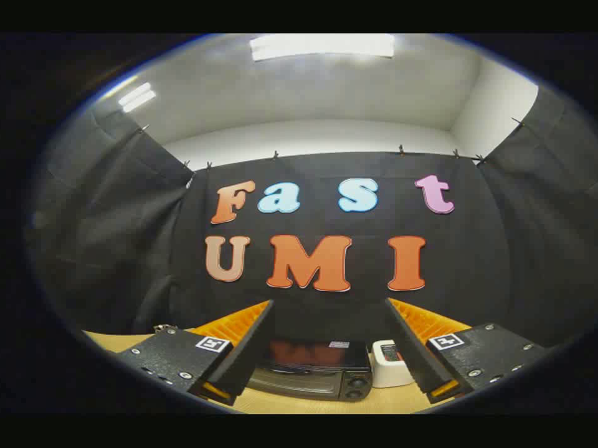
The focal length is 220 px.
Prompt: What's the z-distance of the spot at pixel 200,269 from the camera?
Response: About 893 mm.

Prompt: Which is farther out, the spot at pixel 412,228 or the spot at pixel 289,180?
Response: The spot at pixel 289,180.

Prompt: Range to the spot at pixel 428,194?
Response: About 706 mm.

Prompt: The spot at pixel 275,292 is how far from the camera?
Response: About 771 mm.

